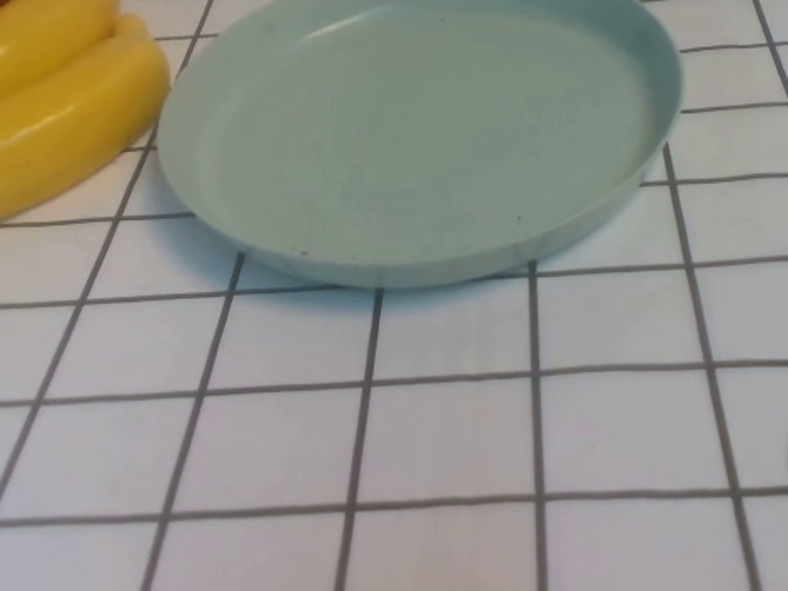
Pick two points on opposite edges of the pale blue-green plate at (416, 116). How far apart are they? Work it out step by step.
Physical size ≈ 18.8 cm
Opposite edges: (158, 147), (681, 100)
Apparent size = √((681 − 158)² + (147 − 100)²) = 525 px
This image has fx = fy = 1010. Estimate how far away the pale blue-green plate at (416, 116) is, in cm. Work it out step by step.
Depth = focal length × physical size ÷ apparent size = 1010 × 18.8 ÷ 525 = 36.2 cm
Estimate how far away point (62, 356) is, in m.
0.315
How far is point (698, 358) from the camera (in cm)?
29.0
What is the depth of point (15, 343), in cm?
32.1
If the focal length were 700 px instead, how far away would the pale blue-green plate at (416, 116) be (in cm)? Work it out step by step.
Depth = focal length × physical size ÷ apparent size = 700 × 18.8 ÷ 525 = 25.1 cm
